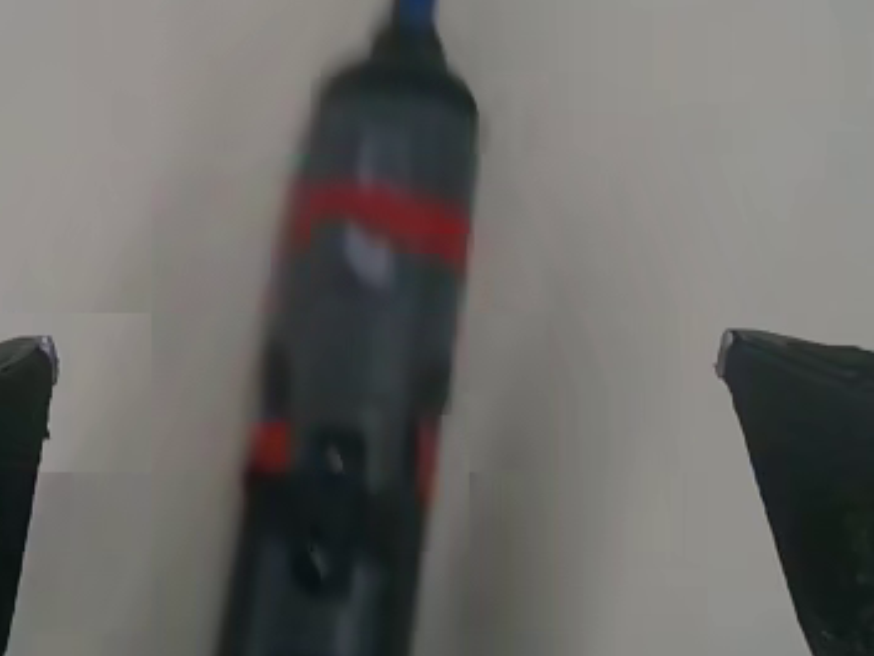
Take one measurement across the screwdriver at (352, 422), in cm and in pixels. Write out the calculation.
Real size ≈ 3.0 cm
Opposite edges: (255, 409), (437, 435)
Apparent size = √((437 − 255)² + (435 − 409)²) = 184 px
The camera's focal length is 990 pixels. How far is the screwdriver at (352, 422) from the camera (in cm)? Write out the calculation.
Depth = focal length × real size / apparent size = 990 × 3.0 / 184 = 16.1 cm
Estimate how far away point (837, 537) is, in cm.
8.1
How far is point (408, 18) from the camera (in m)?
0.19
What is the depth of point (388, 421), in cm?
15.7
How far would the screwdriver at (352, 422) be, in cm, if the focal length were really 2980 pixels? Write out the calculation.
Depth = focal length × real size / apparent size = 2980 × 3.0 / 184 = 48.6 cm
